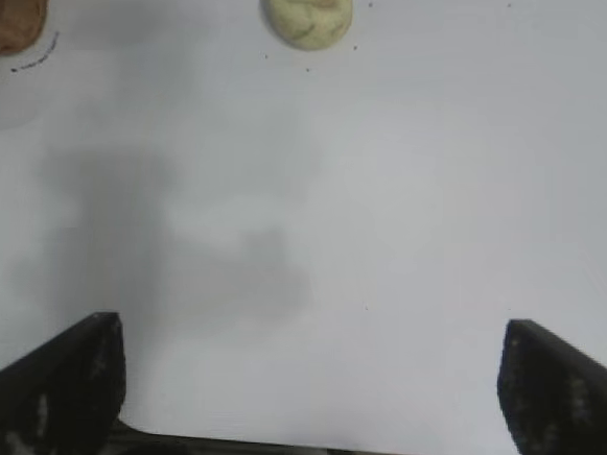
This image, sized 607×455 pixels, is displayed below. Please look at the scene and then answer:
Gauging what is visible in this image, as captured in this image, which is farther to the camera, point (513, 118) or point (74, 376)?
point (513, 118)

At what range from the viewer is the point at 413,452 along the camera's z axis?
323 millimetres

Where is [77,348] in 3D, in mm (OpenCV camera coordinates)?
(-41, 22, 100)

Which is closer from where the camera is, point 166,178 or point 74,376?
point 74,376

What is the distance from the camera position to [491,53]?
0.371 meters

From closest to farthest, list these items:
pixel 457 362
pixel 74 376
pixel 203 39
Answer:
pixel 74 376 < pixel 457 362 < pixel 203 39

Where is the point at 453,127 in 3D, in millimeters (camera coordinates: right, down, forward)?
(102, -68, 362)

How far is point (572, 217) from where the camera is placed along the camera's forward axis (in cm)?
34.1

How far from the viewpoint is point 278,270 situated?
0.354 m

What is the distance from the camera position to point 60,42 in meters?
0.410

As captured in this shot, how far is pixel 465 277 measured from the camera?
340 millimetres

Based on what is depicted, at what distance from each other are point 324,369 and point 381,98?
7.40 inches

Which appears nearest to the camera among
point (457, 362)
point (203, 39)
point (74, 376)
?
point (74, 376)

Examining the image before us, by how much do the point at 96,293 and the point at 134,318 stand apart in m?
0.032

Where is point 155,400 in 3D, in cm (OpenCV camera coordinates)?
(-9.3, 10.9, 34.4)

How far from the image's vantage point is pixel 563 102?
358mm

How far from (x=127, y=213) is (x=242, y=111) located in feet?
0.353

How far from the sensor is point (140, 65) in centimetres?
39.9

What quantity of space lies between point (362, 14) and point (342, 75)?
0.164ft

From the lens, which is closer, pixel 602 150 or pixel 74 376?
pixel 74 376

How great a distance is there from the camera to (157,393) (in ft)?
1.132

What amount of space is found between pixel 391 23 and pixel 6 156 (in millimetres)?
293

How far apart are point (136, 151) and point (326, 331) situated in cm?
18.4
